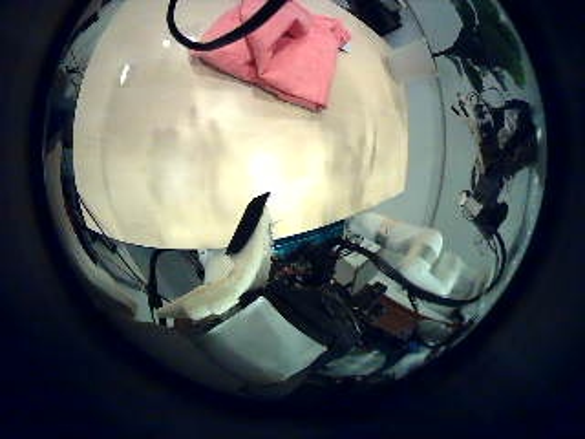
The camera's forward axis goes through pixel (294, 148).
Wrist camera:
**I need the actual distance from the spot at pixel (223,116) to the spot at pixel (350,97), not the on-screen one. Report lengths in mm. Reply in plain English.**
Straight-line distance, the spot at pixel (223,116) to the spot at pixel (350,97): 330 mm.

**Please tell me the depth of the spot at pixel (390,205) as seen from the camera. Report lengths in mm. Use a full sentence.**
The range from the camera to the spot at pixel (390,205) is 1005 mm.

**Please report the distance between the lens and the spot at pixel (245,172). Report lengths in mm. Use a full sentence.**
As far as I can tell, the spot at pixel (245,172) is 252 mm from the camera.

**Taking 100 mm as the threshold, is the spot at pixel (223,116) beyond it from the camera? Yes or no?**
Yes

